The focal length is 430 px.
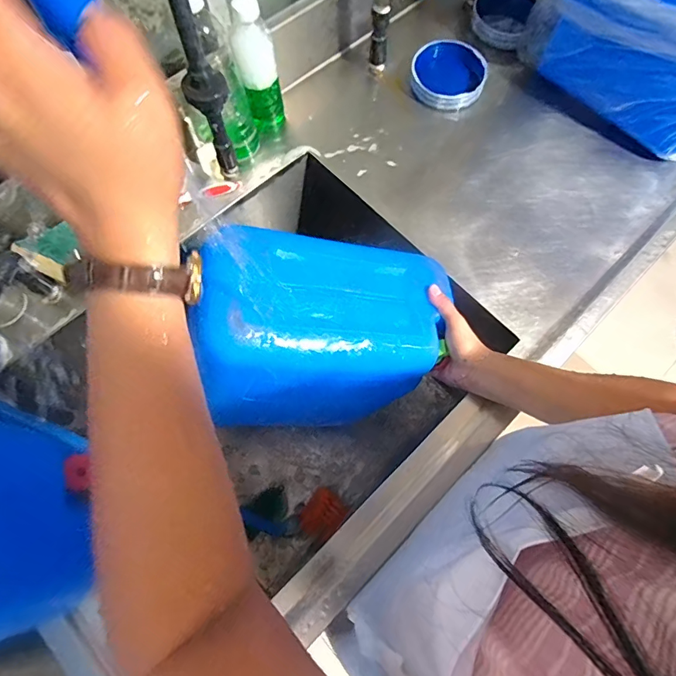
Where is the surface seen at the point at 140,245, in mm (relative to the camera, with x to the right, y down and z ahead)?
(-90, -42, 201)

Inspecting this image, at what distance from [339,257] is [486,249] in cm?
23.2

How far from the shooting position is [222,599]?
23.1cm

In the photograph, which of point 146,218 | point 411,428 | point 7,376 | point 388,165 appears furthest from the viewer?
point 411,428

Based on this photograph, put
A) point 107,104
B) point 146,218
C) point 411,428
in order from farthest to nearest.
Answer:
point 411,428 → point 146,218 → point 107,104

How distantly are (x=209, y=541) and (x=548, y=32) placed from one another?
0.819m

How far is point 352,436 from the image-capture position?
87.2 centimetres

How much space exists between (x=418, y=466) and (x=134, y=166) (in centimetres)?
44.9

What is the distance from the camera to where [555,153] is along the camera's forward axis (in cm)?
67.6

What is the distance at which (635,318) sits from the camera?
5.461 ft

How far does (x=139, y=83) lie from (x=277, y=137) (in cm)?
56.5

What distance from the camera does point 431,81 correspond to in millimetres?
684

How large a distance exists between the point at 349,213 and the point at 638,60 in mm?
443

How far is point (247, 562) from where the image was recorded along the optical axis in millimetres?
253

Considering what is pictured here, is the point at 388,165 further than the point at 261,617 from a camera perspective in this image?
Yes

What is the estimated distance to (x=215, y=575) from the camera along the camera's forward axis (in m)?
0.231

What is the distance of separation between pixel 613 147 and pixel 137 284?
0.765 meters

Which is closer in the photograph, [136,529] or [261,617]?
[136,529]

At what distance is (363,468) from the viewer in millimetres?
845

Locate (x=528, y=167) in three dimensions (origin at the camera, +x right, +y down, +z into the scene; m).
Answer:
(0.297, -0.265, 0.666)

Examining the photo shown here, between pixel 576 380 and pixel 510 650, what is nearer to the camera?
pixel 510 650

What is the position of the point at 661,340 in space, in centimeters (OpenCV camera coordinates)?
(127.6, 1.0, 165.3)

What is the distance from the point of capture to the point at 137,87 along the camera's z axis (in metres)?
0.173
